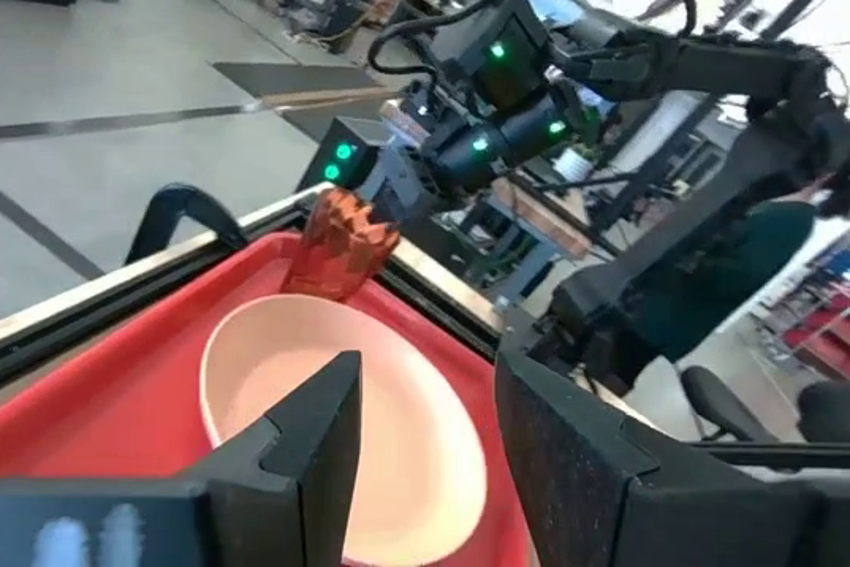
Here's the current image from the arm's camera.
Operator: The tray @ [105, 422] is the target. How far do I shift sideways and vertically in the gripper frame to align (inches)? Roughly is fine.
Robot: left 8 inches; down 5 inches
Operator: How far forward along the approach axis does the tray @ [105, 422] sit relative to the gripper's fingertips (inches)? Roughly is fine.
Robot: about 7 inches
